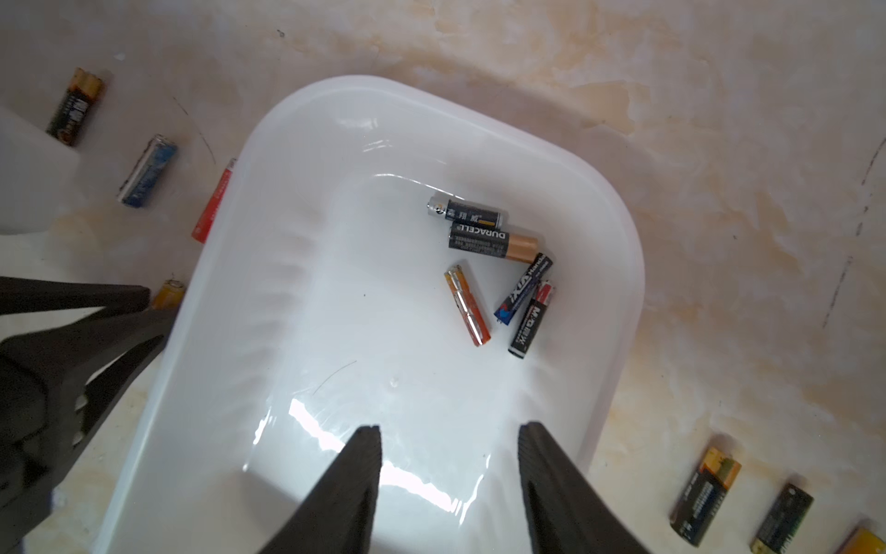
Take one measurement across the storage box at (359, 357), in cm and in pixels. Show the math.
Real size ≈ 17.0 cm
Edges: (186, 297), (597, 441)
Apparent size = √((597 − 186)² + (441 − 297)²) = 435 px
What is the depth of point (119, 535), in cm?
11.8
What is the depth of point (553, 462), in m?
0.080
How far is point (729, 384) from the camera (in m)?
0.181
